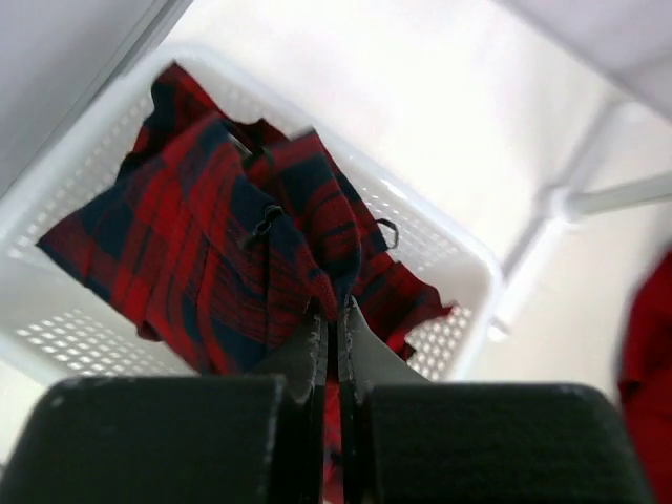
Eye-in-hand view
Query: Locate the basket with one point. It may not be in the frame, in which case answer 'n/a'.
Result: (462, 247)
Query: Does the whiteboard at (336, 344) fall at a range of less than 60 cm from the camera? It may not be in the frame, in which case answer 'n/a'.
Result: n/a
